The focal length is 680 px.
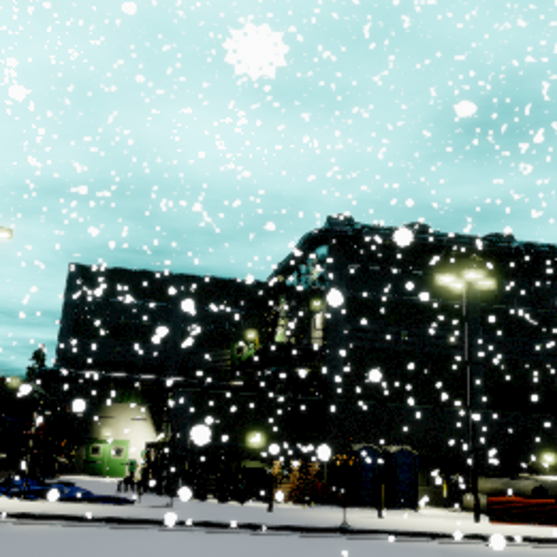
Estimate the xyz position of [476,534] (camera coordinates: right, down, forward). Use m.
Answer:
(6.33, 8.19, 23.26)

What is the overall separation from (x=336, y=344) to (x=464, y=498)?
10.0 metres

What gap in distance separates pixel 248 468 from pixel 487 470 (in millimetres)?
13072

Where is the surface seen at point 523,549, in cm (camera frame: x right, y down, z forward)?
(750, 830, 2238)

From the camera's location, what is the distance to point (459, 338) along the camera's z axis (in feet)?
130

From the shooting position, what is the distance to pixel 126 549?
54.7ft

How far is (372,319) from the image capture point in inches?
1527

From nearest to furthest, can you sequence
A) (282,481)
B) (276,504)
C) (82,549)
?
1. (82,549)
2. (276,504)
3. (282,481)

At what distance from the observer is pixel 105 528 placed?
2057 centimetres

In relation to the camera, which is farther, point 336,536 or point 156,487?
point 156,487

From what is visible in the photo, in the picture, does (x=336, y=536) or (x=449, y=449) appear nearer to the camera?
(x=336, y=536)

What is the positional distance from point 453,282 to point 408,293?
8.84 metres

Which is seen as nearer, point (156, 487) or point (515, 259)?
point (156, 487)

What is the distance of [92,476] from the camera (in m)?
48.7

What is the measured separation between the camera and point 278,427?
119ft

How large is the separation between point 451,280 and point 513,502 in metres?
9.09

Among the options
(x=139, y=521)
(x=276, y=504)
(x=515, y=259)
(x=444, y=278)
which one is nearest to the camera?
(x=139, y=521)

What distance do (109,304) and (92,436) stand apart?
31.5 ft

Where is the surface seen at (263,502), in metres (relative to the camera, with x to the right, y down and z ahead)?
(-0.81, 10.70, 34.03)

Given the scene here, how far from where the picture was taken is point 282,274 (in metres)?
45.5

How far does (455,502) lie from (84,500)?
20551 mm

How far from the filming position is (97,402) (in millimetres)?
50022

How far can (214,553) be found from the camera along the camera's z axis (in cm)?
1695
